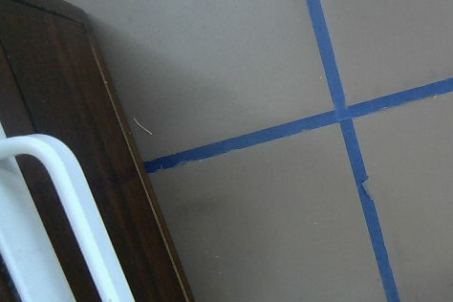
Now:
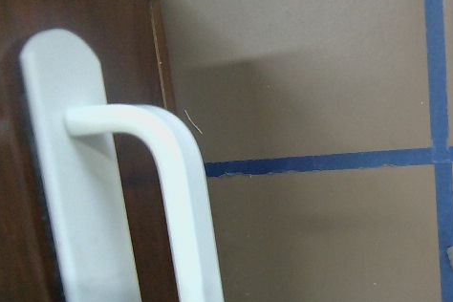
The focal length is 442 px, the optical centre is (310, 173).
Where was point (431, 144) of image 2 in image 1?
[334, 108]
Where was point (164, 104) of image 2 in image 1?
[116, 115]
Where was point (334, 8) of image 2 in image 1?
[240, 16]
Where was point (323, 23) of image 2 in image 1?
[233, 29]
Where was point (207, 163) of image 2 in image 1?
[162, 158]
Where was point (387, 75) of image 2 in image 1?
[291, 61]
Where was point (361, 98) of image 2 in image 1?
[275, 82]
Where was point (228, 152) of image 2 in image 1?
[177, 145]
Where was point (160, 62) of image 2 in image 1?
[105, 82]
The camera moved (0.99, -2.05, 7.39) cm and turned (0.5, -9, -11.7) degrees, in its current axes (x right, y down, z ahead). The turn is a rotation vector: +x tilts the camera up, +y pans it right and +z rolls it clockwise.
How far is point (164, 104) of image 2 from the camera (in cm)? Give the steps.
Match in image 1: (116, 115)
Lens distortion: small
With the camera's turn undone = (116, 115) rotated by (-0.5, 9, 11.7) degrees = (208, 92)
Parallax in x = 208 - 164 = 44 px
Pixels from centre = 208 - 310 = -102 px
Depth = (focal length · move right - pixels from centre · move ahead) / parallax = (442 · 0.99 - (-102) · 7.39) / 44 = (437.58 - (-753.78)) / 44 = 1191.36 / 44 = 27.1 cm
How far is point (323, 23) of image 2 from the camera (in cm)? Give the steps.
Match in image 1: (233, 29)
Lens distortion: small
With the camera's turn undone = (233, 29) rotated by (-0.5, 9, 11.7) degrees = (333, 29)
Parallax in x = 333 - 323 = 10 px
Pixels from centre = 333 - 310 = 23 px
Depth = (focal length · move right - pixels from centre · move ahead) / parallax = (442 · 0.99 - 23 · 7.39) / 10 = (437.58 - 169.97) / 10 = 267.61 / 10 = 26.8 cm
